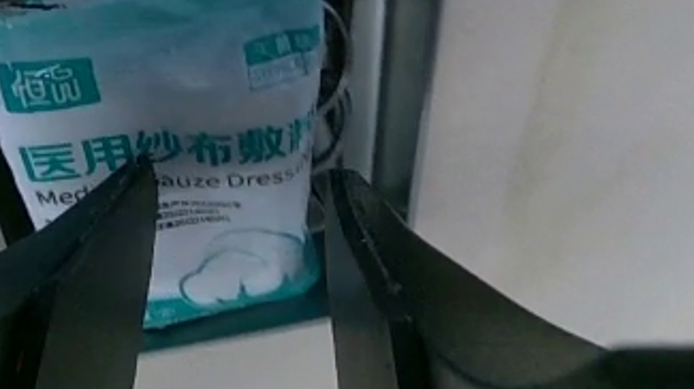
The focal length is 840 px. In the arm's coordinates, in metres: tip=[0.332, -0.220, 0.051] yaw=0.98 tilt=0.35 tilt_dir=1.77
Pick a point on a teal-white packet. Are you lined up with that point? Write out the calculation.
Teal-white packet: pixel (195, 71)
Where the gripper would land: (231, 164)
Offset right in the image ≈ -0.006 m
Offset up in the image ≈ 0.023 m
Image right, in the arm's axes = (cos(yaw), sin(yaw)) = (cos(0.98), sin(0.98)) = (0.557, 0.830)
Image up, in the arm's axes = (-sin(yaw), cos(yaw)) = (-0.830, 0.557)
Move = offset right · image right + offset up · image up = -0.006 · (0.557, 0.830) + 0.023 · (-0.830, 0.557) = (-0.022, 0.008) m
Target = tip + move = (0.332, -0.220) + (-0.022, 0.008) = (0.310, -0.212) m
Distance to move = √((-0.022)² + 0.008²) = 0.023 m
Lined up (within 0.02 m)? 0.023 ≥ 0.02, so no
